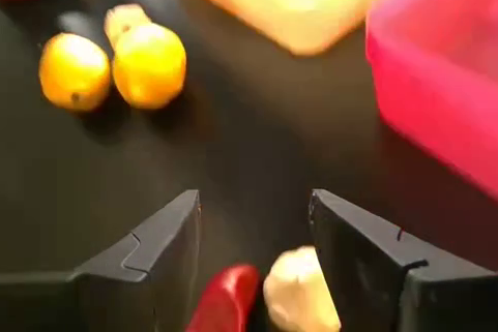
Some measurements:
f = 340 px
If this photo were rotated 360 degrees, which side would the yellow lemon at (150, 52) be on, right or left?
left
If a photographer sorted just the yellow lemon at (150, 52) and the white knobbly garlic bulb at (297, 296) into near and far layers, would the white knobbly garlic bulb at (297, 296) go in the background or the foreground?
the foreground
If a torch held at the camera lights two identical objects, which ends up lit more strongly, the white knobbly garlic bulb at (297, 296) or the yellow lemon at (150, 52)?
the white knobbly garlic bulb
If the yellow lemon at (150, 52) and the white knobbly garlic bulb at (297, 296) swapped places, would the yellow lemon at (150, 52) end up farther right in the picture?
yes
